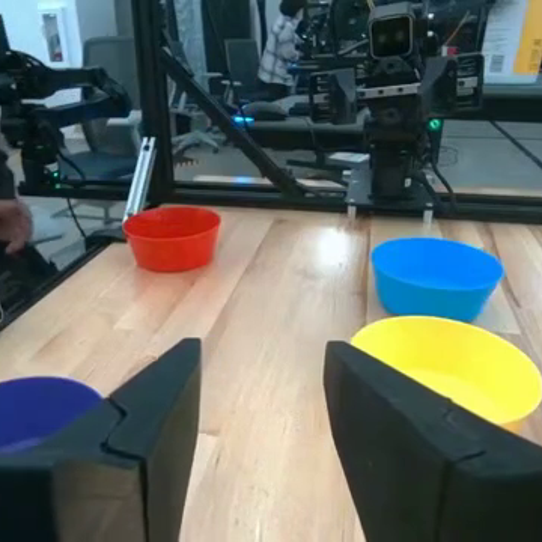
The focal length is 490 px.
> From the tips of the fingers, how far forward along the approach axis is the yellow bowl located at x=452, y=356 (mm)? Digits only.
226
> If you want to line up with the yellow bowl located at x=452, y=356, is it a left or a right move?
right
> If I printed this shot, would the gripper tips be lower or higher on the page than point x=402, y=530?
higher
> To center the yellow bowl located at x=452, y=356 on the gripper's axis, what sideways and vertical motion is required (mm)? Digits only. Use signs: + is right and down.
[159, 130]
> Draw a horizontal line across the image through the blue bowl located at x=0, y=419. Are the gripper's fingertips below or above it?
above
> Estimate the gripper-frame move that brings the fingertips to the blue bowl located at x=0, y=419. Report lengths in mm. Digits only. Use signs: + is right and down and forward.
[-157, 143, 166]
